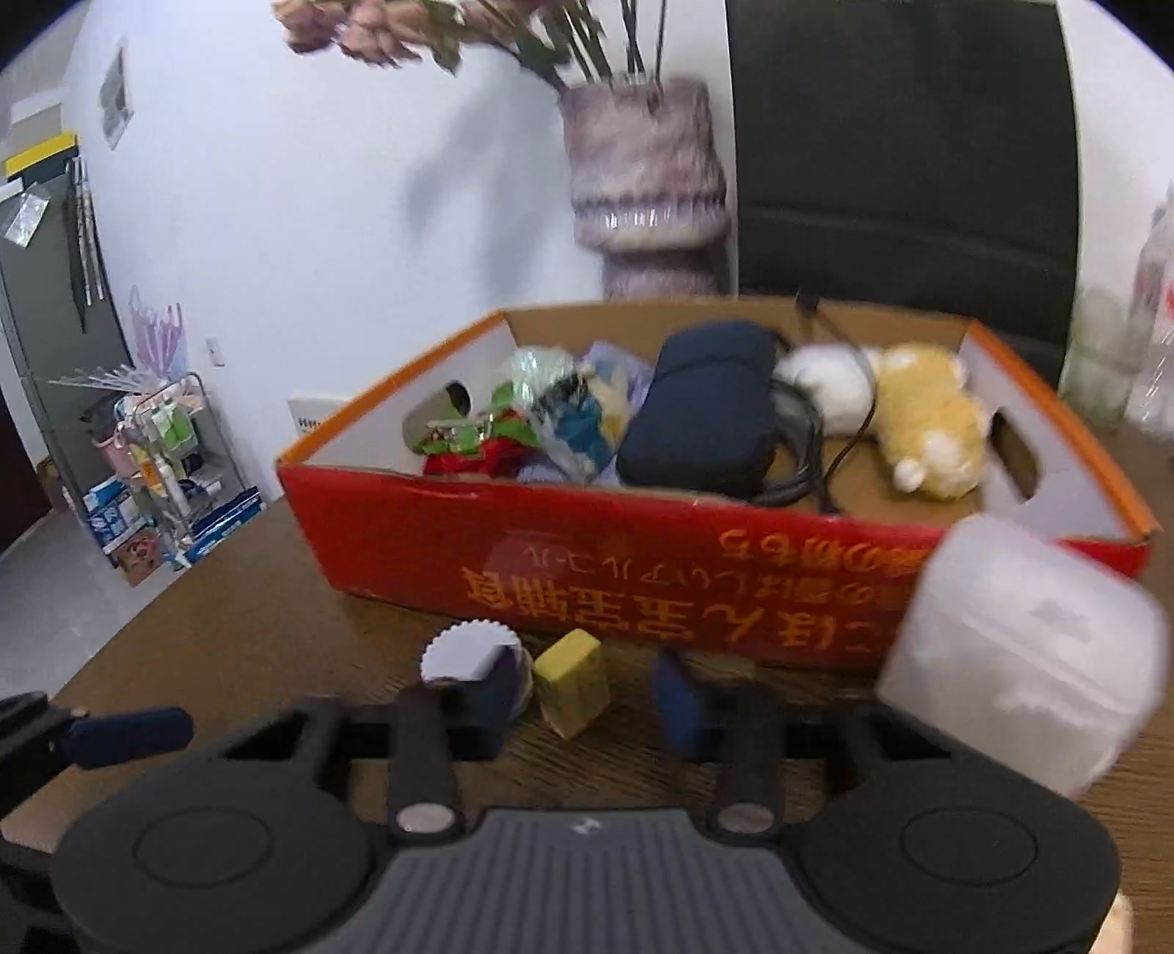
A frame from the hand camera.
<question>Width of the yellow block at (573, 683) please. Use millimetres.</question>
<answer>roughly 26 mm</answer>
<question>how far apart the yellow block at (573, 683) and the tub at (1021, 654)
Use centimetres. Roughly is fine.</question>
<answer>roughly 12 cm</answer>
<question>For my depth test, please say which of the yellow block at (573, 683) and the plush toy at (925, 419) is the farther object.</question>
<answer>the plush toy</answer>
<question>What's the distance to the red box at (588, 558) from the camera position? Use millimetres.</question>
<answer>roughly 165 mm</answer>
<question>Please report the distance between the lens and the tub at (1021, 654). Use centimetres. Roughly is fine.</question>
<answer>roughly 8 cm</answer>
